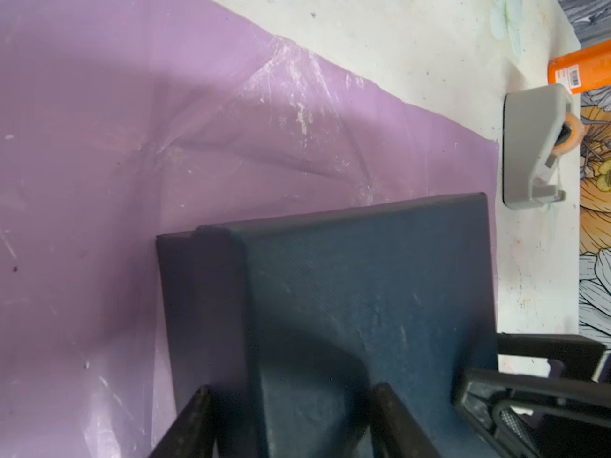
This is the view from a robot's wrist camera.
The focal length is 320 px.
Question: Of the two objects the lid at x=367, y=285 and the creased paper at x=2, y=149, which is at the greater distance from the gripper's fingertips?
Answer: creased paper

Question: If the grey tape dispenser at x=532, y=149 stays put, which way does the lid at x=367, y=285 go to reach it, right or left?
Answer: right

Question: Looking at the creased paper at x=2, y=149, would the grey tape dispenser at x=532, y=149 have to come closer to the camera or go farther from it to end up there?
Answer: closer

